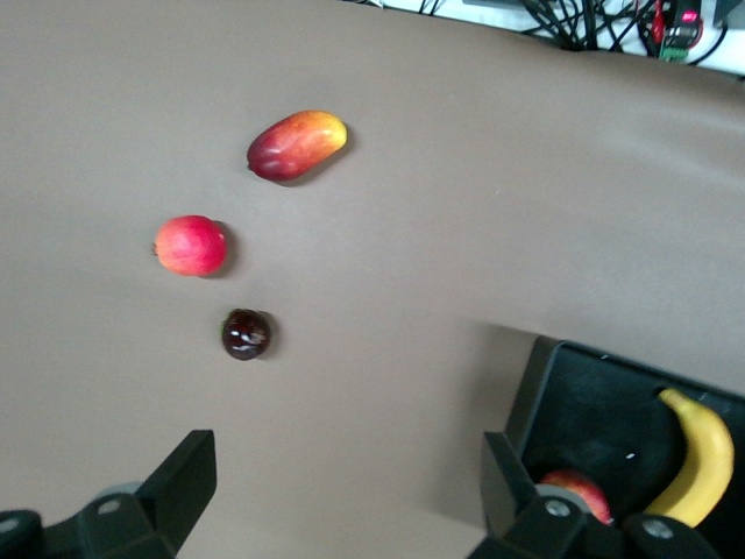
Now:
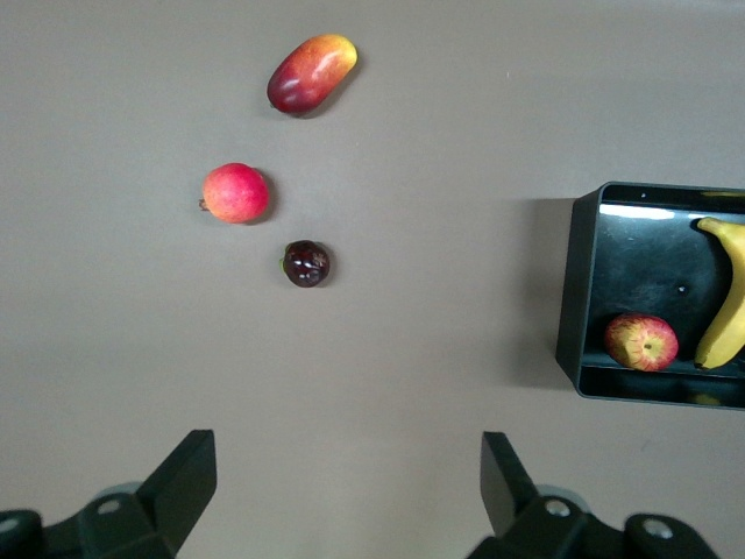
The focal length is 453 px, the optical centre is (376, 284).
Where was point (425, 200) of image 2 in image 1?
[384, 298]
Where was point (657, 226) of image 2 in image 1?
[616, 384]
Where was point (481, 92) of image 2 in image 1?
[466, 203]
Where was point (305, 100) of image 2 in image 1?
[283, 171]
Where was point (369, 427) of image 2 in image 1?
[274, 515]
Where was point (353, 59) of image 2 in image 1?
[341, 141]
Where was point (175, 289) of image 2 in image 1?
[112, 322]
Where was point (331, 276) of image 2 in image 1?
[268, 353]
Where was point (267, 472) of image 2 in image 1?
hidden
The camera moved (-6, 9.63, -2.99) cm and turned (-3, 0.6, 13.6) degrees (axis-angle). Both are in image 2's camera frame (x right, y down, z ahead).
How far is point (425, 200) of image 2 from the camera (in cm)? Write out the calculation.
Match in image 1: (384, 298)
Lens distortion: small
Without the rotation = (384, 298) rotated by (3, -0.6, -13.6) degrees = (380, 273)
Parallax in y = 273 - 200 = 73 px
Pixels from centre = 273 - 284 = -11 px
Depth = (focal length * move down - pixels from centre * move ahead) / parallax = (453 * 9.63 - (-11) * (-2.99)) / 73 = (4362.39 - 32.89) / 73 = 4329.5 / 73 = 59.3 cm
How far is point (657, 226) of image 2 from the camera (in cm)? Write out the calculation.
Match in image 1: (616, 384)
Lens distortion: small
Without the rotation = (616, 384) rotated by (3, -0.6, -13.6) degrees = (622, 301)
Parallax in y = 301 - 226 = 75 px
Pixels from centre = 301 - 284 = 17 px
Depth = (focal length * move down - pixels from centre * move ahead) / parallax = (453 * 9.63 - 17 * (-2.99)) / 75 = (4362.39 - (-50.83)) / 75 = 4413.22 / 75 = 58.8 cm
